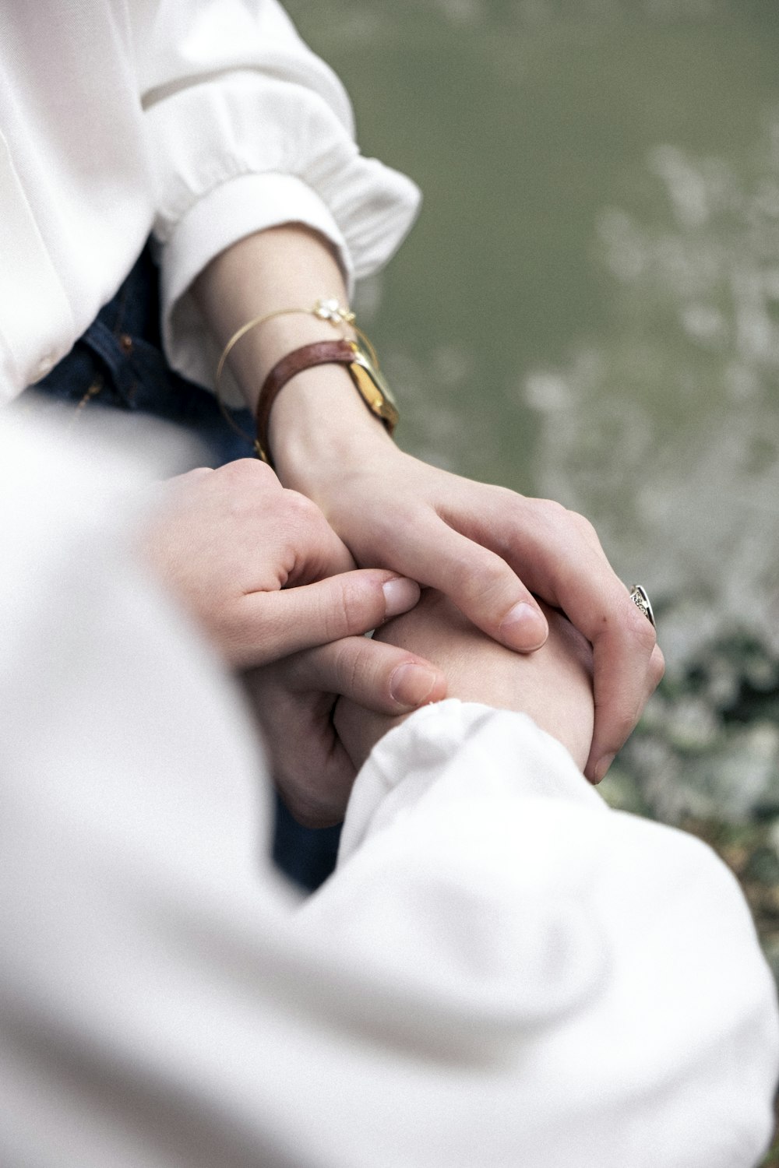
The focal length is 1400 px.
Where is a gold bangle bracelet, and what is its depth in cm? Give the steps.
Location: (318, 311)
Opposite edges: (216, 399), (336, 299)
Size in the image = sqrt((336 - 216)**2 + (399 - 299)**2) = 156 px
Physical size ~ 6.3 cm
Depth = focal length * physical size / size in the image = 1400 * 6.3 / 156 = 56.5 cm
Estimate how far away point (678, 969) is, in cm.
35.1
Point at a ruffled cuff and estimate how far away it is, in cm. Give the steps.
Location: (261, 191)
Opposite edges: (158, 252), (352, 140)
Size in the image = sqrt((352 - 158)**2 + (252 - 140)**2) = 224 px
Physical size ~ 9.1 cm
Depth = focal length * physical size / size in the image = 1400 * 9.1 / 224 = 56.9 cm
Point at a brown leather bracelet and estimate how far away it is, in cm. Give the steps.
Location: (290, 371)
Opposite edges: (256, 441), (343, 339)
Size in the image = sqrt((343 - 256)**2 + (441 - 339)**2) = 134 px
Physical size ~ 5.3 cm
Depth = focal length * physical size / size in the image = 1400 * 5.3 / 134 = 55.4 cm
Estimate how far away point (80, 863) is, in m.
0.309
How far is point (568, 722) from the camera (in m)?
0.465
